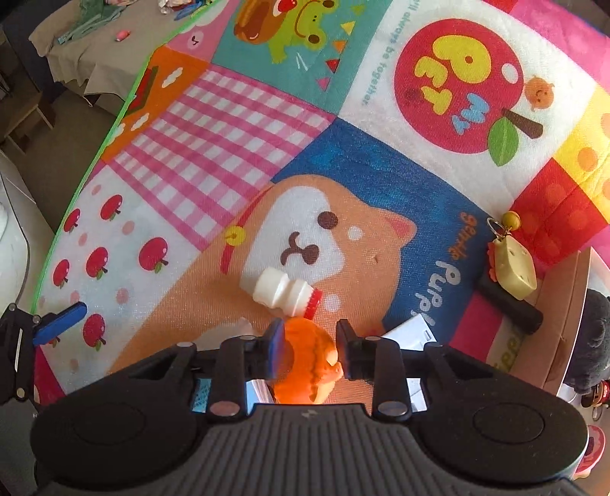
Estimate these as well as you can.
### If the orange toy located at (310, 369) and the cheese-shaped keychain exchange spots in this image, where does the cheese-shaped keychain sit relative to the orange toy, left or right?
Left.

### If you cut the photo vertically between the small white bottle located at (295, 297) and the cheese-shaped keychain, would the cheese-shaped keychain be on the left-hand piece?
No.

